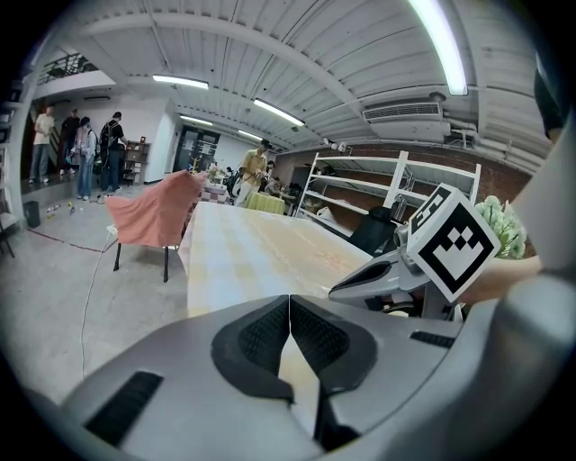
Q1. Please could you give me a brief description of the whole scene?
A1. This is a wide-angle view of a large indoor space with a grey floor and a white ceiling, seen from behind a gripper. A table with a checked cloth stretches ahead, with shelving to the right. Several people are standing in the background.

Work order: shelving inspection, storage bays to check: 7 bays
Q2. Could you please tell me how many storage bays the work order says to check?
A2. 7 bays

Q3. Which is nearest the camera out of the surface at <339, 121> and the point at <243, 257>? Tell me briefly.
A3. The point at <243, 257>, it seems.

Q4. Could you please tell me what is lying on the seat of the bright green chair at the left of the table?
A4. The chair to the left of the table is pinkish-orange rather than bright green.

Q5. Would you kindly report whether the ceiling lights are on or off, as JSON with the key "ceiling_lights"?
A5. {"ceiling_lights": "on"}

